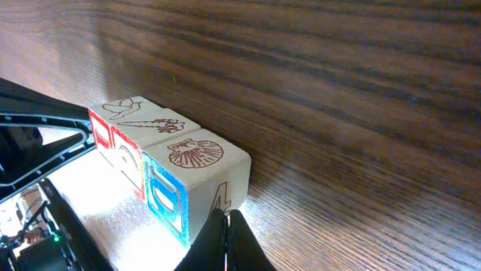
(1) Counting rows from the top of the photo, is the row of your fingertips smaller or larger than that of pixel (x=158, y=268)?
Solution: Smaller
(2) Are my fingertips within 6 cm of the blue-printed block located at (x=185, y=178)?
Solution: Yes
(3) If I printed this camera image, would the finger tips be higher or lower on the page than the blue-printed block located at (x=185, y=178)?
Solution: Lower
